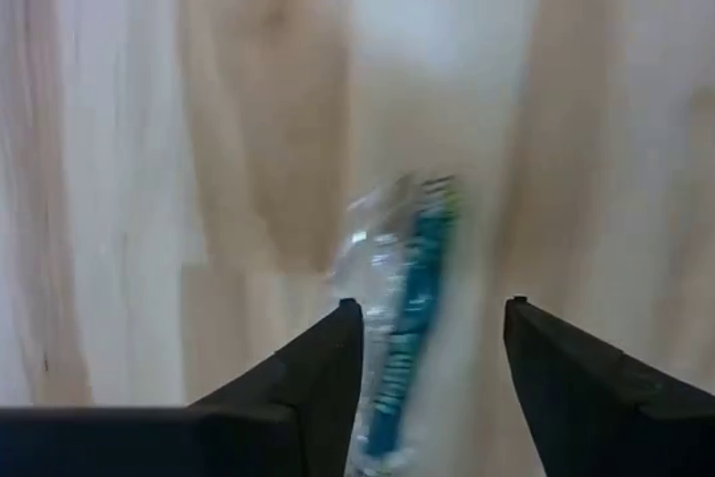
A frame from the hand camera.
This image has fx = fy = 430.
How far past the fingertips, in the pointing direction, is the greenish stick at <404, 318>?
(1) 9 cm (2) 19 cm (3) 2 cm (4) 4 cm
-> 3
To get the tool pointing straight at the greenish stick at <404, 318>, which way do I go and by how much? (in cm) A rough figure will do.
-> Left: 1 cm, down: 1 cm.
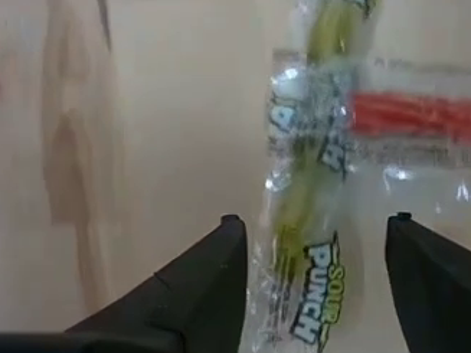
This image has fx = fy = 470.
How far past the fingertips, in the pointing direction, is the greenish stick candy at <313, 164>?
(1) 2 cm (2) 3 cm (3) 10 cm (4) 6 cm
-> 2
